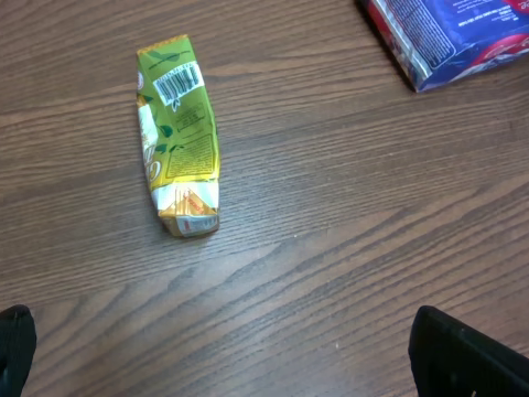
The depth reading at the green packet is 240mm.
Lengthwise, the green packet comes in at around 136mm.
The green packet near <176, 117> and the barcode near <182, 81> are 25mm apart.
